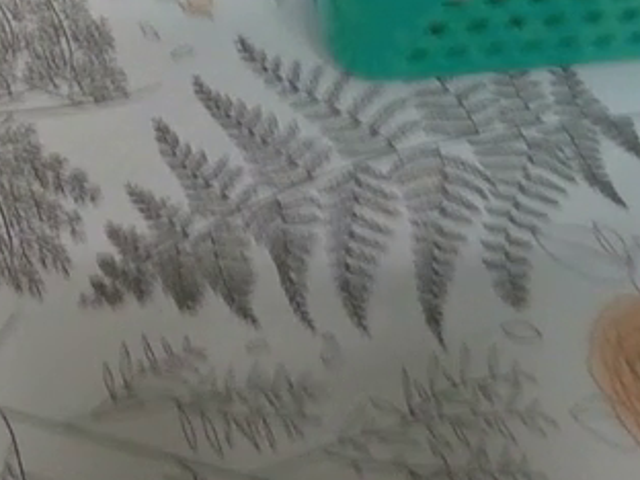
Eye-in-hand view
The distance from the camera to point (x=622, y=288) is 0.20 meters.
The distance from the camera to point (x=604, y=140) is 0.23 meters.
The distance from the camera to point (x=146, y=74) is 0.21 meters.
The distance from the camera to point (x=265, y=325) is 0.19 meters.
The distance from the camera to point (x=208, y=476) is 0.17 meters.
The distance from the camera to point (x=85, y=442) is 0.17 meters.
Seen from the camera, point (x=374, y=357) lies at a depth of 0.19 meters.
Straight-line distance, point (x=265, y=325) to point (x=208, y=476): 0.04 meters.
